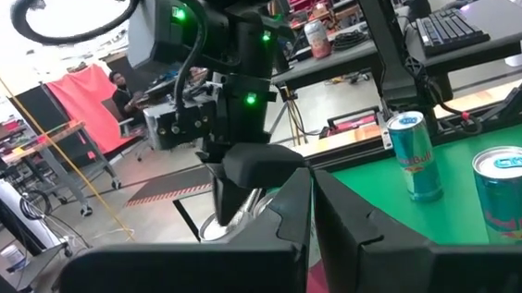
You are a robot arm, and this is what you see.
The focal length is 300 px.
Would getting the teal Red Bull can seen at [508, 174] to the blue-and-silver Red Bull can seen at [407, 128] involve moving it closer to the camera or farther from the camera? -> Farther.
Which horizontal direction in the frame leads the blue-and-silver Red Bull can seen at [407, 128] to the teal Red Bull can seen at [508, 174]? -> Right.
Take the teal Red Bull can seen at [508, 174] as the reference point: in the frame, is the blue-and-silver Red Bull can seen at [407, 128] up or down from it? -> Up.
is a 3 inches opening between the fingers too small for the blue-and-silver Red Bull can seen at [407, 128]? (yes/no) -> No.
